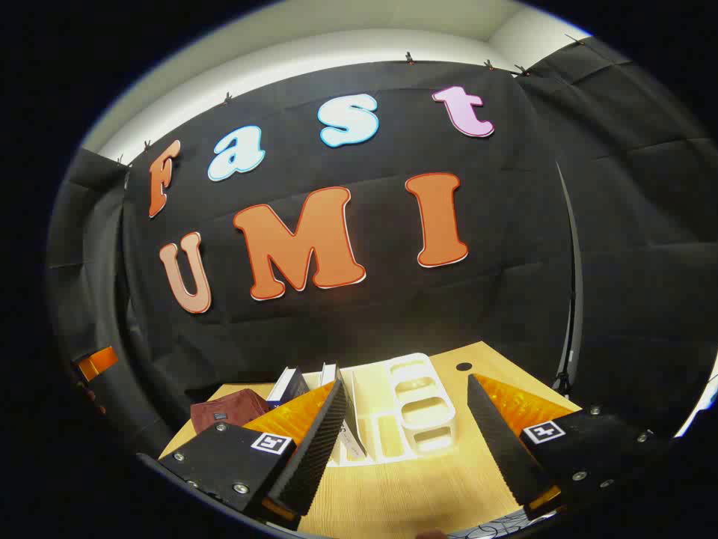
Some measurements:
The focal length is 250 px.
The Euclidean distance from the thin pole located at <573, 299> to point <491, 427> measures 0.985 meters.
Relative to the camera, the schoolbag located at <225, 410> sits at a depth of 0.497 meters.
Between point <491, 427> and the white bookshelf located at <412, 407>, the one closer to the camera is point <491, 427>.
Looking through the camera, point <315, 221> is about 0.648 meters away.
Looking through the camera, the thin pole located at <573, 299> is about 0.666 meters away.
